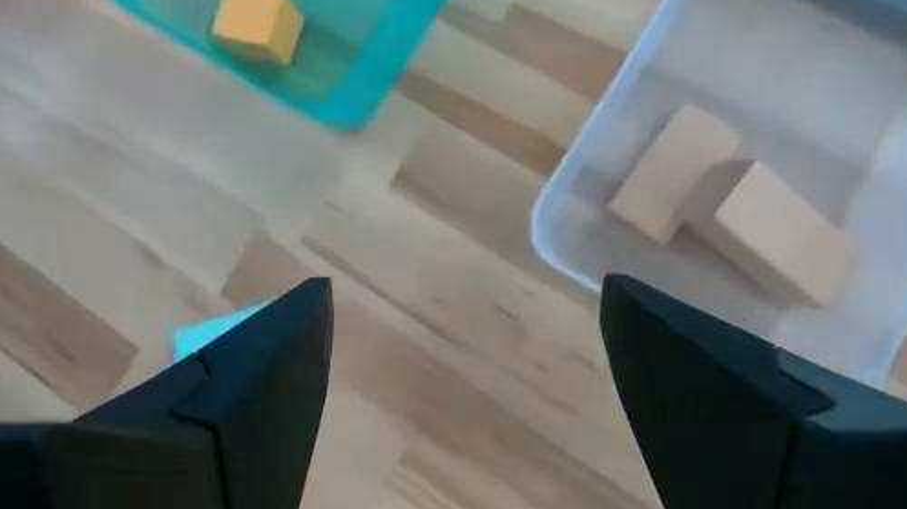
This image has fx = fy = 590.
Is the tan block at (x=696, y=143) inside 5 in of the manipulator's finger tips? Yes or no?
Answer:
no
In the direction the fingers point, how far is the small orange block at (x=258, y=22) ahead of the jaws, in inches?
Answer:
8.0 in
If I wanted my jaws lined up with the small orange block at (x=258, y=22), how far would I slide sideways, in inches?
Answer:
left by 3.5 in
